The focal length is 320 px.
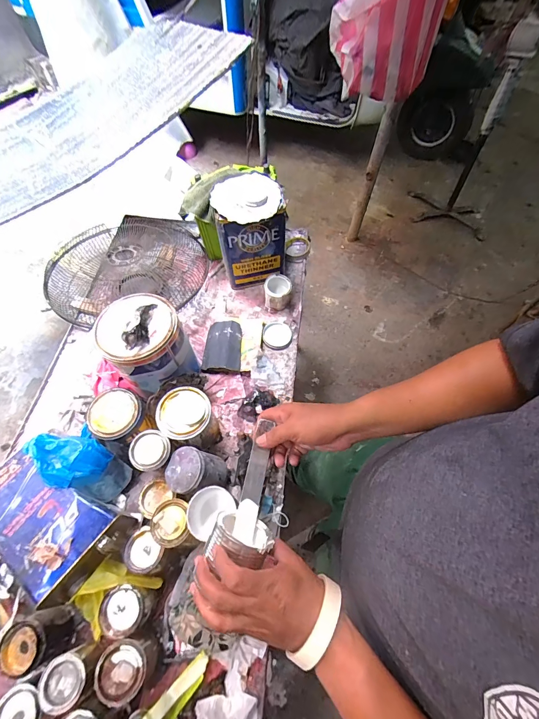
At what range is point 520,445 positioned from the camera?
0.834ft

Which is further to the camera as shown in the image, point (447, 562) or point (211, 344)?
point (211, 344)

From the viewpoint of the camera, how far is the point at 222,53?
896mm

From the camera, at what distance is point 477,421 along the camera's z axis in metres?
0.36

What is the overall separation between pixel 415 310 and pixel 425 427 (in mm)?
1534

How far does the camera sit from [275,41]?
5.879 feet

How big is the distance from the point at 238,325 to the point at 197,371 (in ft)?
0.53

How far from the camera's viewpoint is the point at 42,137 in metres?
1.01

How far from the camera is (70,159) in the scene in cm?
90.8

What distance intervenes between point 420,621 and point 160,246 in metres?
1.01

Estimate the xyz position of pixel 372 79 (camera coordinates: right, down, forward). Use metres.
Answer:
(0.333, -0.902, 1.036)

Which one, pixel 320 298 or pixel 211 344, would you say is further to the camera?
pixel 320 298

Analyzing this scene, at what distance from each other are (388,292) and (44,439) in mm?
1742

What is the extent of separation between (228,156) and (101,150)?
169.8 centimetres

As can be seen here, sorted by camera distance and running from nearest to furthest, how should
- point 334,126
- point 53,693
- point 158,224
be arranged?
point 53,693 → point 158,224 → point 334,126

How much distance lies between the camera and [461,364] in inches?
16.25

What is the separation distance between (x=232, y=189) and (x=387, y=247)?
5.059ft

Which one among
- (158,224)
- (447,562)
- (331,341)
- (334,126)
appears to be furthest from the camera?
(334,126)

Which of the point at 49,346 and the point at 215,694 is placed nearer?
the point at 215,694

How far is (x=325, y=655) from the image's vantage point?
325 mm

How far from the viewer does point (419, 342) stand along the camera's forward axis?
1.69 meters

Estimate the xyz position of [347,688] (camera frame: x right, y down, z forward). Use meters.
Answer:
(0.075, 0.314, 0.306)

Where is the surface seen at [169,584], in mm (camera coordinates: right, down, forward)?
(-190, 423, 605)
